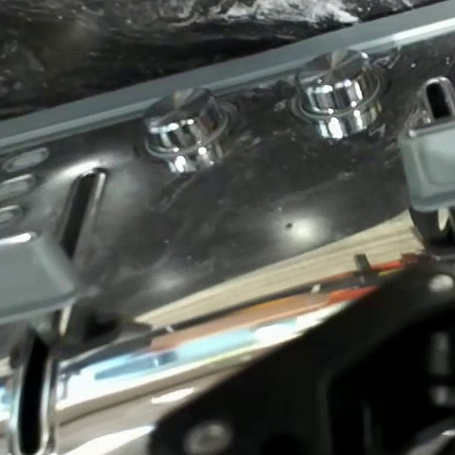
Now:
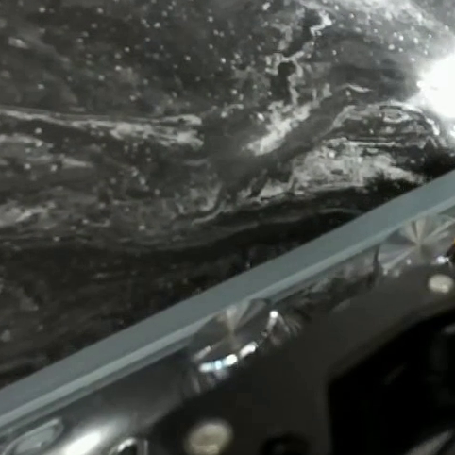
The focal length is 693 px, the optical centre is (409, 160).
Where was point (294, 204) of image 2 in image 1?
[255, 26]
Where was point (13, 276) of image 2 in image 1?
[25, 40]
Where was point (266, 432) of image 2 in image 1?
on the gripper
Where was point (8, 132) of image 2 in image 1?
out of view
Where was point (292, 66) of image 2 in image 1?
out of view
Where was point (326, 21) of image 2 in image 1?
out of view
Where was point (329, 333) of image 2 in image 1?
on the gripper
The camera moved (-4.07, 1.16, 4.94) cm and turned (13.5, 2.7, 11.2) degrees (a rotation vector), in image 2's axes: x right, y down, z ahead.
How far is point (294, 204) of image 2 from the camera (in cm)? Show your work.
In image 1: (255, 26)
Lens distortion: small
With the camera's turn undone = (255, 26) rotated by (-13.5, -2.7, -11.2) degrees = (215, 225)
Parallax in x = 215 - 294 = -79 px
Pixels from centre = 215 - 409 = -194 px
Depth = (focal length × move right - pixels from centre × move ahead) / parallax = (693 × (-4.07) - (-194) × 4.94) / (-79) = (-2820.51 - (-958.36)) / (-79) = -1862.15 / (-79) = 23.6 cm
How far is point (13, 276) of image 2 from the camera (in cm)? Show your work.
In image 1: (25, 40)
Lens distortion: small
With the camera's turn undone = (25, 40) rotated by (-13.5, -2.7, -11.2) degrees = (-19, 285)
Parallax in x = -19 - 13 = -32 px
Pixels from centre = -19 - 409 = -428 px
Depth = (focal length × move right - pixels from centre × move ahead) / parallax = (693 × (-4.07) - (-428) × 4.94) / (-32) = (-2820.51 - (-2114.32)) / (-32) = -706.19 / (-32) = 22.1 cm
